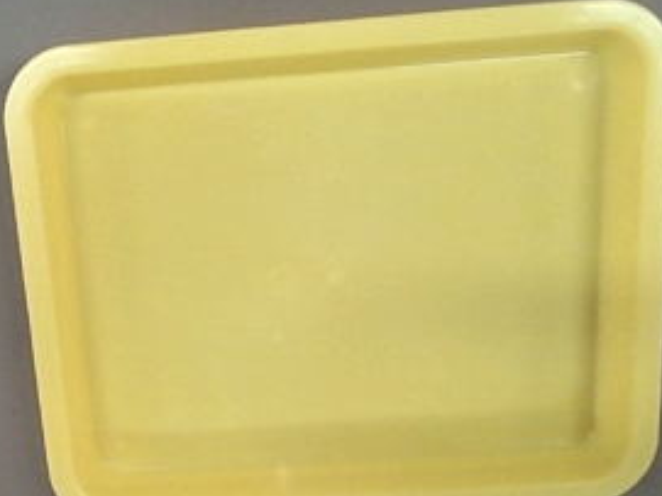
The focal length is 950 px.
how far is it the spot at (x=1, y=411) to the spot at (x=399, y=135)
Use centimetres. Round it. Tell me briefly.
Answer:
Taking depth into account, the spot at (x=1, y=411) and the spot at (x=399, y=135) are 27 centimetres apart.
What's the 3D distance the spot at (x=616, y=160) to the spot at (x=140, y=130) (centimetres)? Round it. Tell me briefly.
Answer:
The estimated distance from the spot at (x=140, y=130) to the spot at (x=616, y=160) is 25 centimetres.
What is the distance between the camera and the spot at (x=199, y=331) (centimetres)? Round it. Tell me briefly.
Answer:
Measured from the camera, the spot at (x=199, y=331) is 53 centimetres away.
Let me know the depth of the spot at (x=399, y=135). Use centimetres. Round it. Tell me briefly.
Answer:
Measured from the camera, the spot at (x=399, y=135) is 52 centimetres away.
